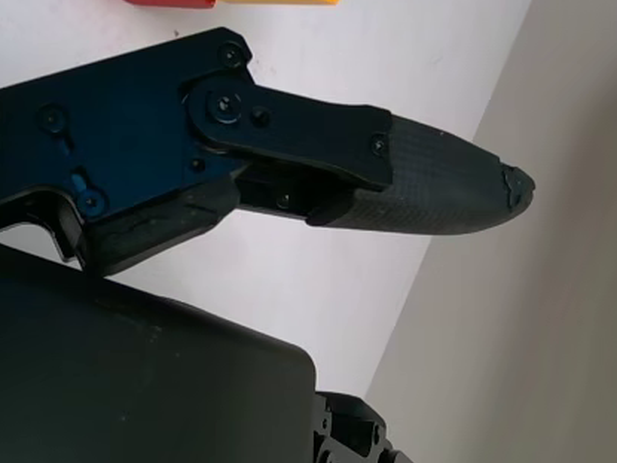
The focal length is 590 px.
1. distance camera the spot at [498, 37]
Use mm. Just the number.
841
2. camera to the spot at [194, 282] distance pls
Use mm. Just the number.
344
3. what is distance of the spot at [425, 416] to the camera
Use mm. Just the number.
704
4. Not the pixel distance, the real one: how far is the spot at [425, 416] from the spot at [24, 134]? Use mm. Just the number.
692
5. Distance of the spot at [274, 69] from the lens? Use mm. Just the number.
365
